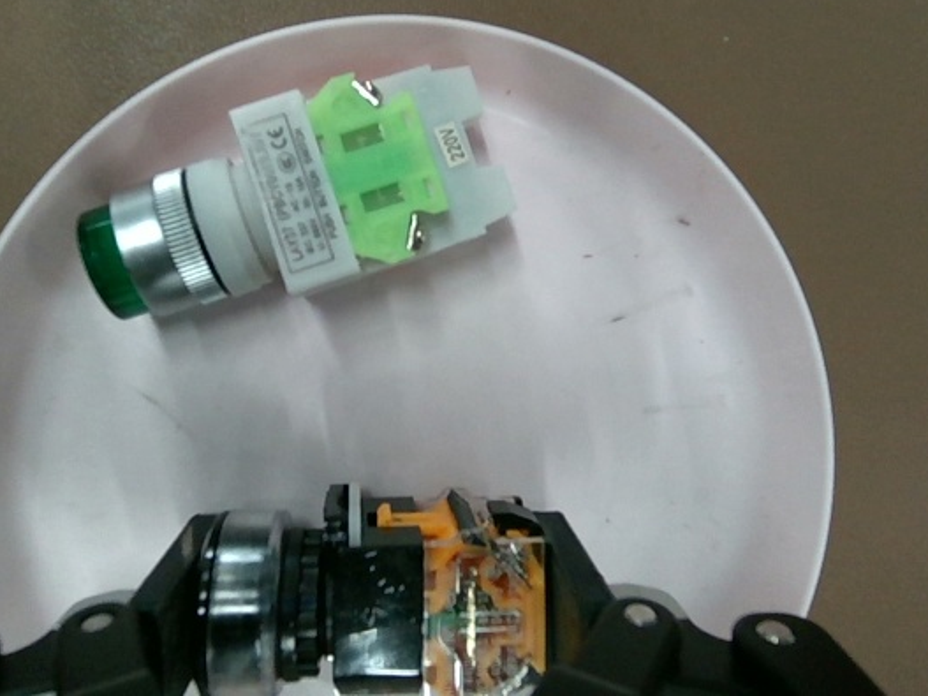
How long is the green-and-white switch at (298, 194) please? about 0.078 m
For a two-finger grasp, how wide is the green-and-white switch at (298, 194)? about 0.037 m
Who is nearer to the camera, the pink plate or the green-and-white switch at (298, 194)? the green-and-white switch
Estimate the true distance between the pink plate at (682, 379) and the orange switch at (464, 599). about 0.075 m
